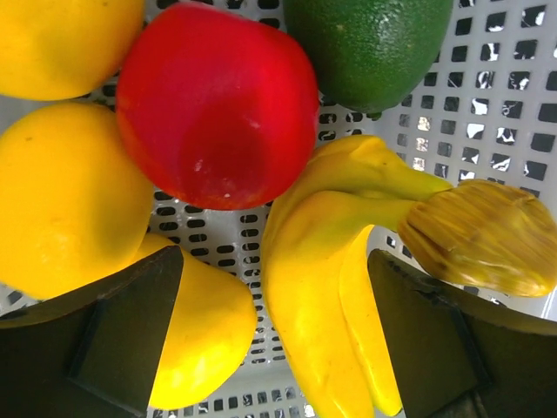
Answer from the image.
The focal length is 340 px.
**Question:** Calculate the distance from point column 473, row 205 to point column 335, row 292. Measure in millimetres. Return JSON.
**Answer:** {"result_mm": 77}

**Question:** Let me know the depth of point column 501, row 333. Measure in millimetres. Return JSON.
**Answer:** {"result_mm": 61}

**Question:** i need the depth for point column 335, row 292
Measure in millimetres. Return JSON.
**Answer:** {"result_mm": 165}

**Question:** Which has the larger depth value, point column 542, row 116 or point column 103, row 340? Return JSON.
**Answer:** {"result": "point column 542, row 116"}

